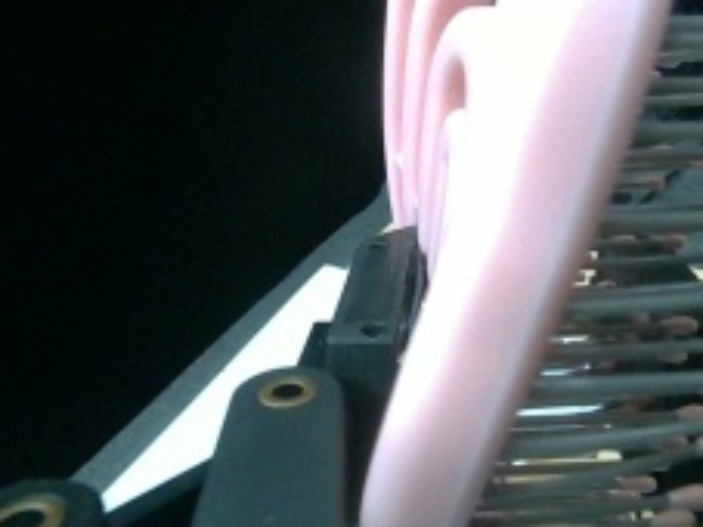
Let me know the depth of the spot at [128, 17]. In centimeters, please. 106.2 centimeters
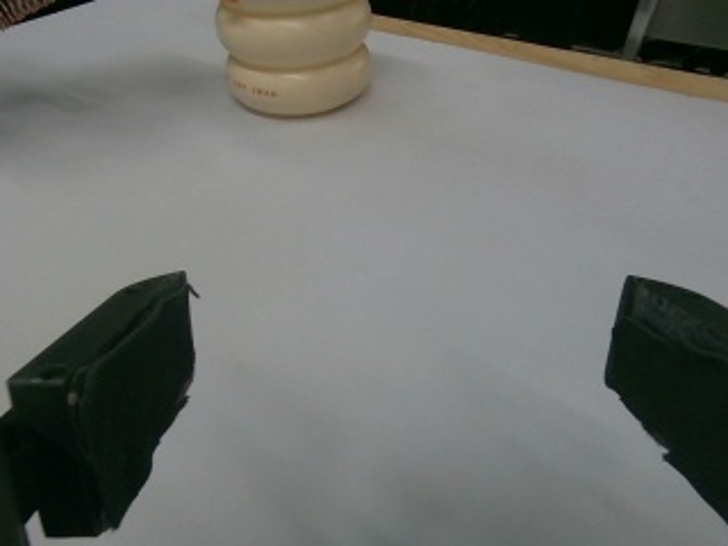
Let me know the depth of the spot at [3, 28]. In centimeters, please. 28.4 centimeters
